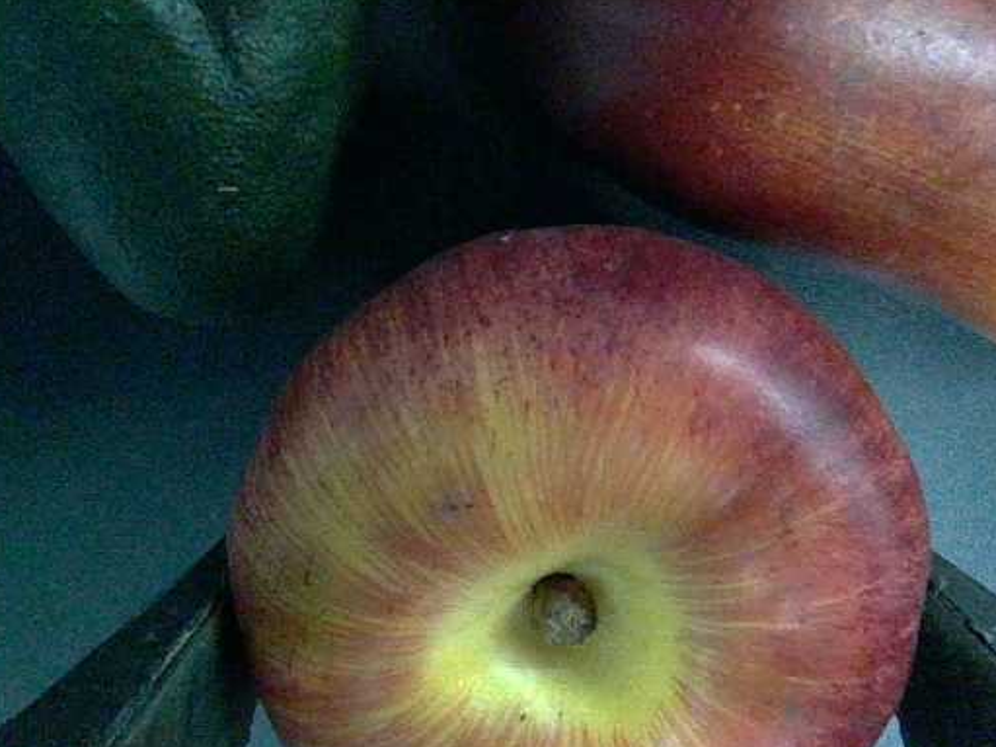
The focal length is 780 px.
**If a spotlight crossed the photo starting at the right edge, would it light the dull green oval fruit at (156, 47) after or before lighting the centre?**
After

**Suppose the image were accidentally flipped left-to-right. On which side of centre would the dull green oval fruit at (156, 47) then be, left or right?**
Right

